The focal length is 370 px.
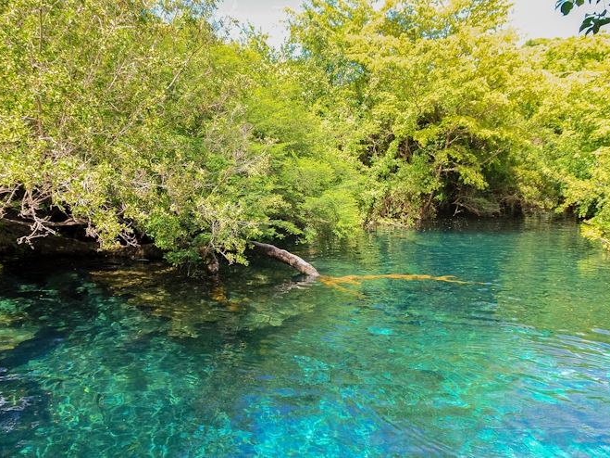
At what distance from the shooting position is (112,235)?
8.18m

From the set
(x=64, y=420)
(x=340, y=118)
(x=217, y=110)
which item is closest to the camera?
(x=64, y=420)

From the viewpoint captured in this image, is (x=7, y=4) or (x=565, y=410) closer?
(x=565, y=410)

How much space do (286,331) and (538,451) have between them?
16.4 ft

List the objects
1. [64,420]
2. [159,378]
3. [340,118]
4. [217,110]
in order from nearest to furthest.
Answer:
[64,420]
[159,378]
[217,110]
[340,118]

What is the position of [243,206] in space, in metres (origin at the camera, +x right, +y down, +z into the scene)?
(-1.82, -0.67, 11.15)

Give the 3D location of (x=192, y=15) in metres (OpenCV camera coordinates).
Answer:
(-3.60, -6.80, 11.96)

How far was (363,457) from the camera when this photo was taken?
4.63 meters

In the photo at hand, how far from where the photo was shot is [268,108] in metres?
16.0

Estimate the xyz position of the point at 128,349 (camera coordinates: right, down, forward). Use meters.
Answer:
(-3.46, 2.34, 7.33)

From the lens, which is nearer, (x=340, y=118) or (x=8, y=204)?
(x=8, y=204)

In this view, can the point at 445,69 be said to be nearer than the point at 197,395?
No

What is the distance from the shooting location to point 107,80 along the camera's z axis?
380 inches

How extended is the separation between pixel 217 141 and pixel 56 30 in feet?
15.9

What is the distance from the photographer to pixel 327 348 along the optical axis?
299 inches

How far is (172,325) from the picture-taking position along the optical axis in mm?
8495

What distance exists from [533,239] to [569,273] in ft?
29.9

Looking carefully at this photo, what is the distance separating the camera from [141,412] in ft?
17.8

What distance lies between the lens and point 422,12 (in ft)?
91.6

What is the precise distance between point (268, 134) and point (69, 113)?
8121 millimetres

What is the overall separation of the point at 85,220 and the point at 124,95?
11.6 feet

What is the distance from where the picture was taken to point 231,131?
1269 cm

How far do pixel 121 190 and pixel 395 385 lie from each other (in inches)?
277
